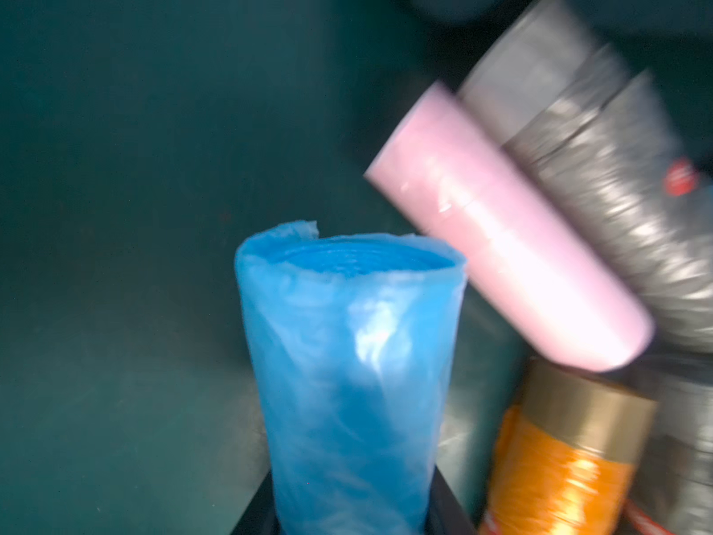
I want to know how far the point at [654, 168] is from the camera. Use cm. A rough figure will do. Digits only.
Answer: 11
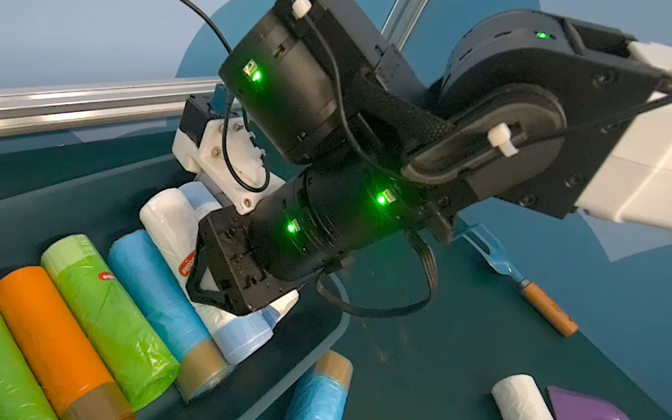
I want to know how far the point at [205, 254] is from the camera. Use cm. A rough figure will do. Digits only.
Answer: 28
